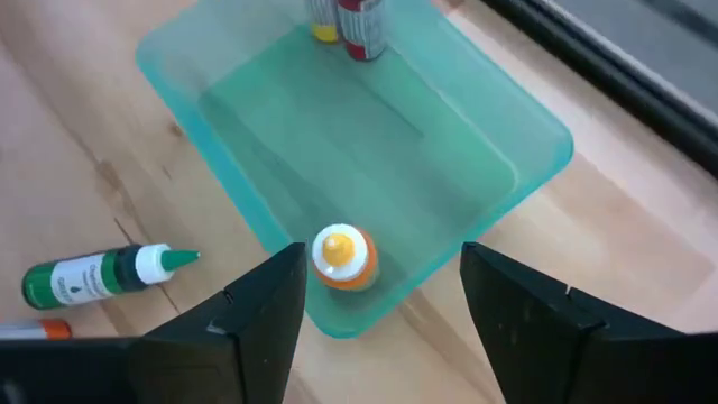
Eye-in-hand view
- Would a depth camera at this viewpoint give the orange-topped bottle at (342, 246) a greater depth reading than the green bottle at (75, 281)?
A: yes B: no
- B
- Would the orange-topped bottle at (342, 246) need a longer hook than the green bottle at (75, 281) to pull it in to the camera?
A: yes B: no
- B
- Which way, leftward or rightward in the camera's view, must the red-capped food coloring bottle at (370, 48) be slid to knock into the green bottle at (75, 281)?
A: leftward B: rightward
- A
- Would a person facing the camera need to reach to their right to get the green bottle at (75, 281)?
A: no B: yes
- B
